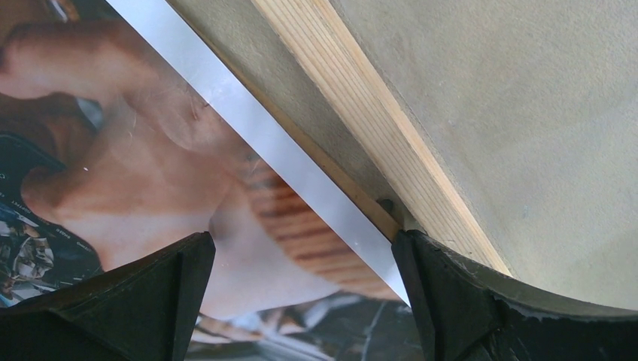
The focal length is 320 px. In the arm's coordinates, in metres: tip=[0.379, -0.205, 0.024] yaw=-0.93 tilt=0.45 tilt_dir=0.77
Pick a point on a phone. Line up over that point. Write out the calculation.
Phone: at (50, 259)
Spot straight below the gripper: (307, 234)
Error right in the picture ≈ -0.130 m
Error up in the picture ≈ -0.019 m
Picture right, in the arm's axes = (cos(yaw), sin(yaw)) = (cos(-0.93), sin(-0.93)) = (0.598, -0.802)
Picture up, in the arm's axes = (-sin(yaw), cos(yaw)) = (0.802, 0.598)
Move = error right × picture right + error up × picture up = -0.130 × (0.598, -0.802) + (-0.019) × (0.802, 0.598) = (-0.093, 0.093) m
New position = tip + move = (0.379, -0.205) + (-0.093, 0.093) = (0.286, -0.112) m
Length of the move = √((-0.093)² + 0.093²) = 0.132 m
Already lined up (within 0.02 m)? 0.132 ≥ 0.02, so no
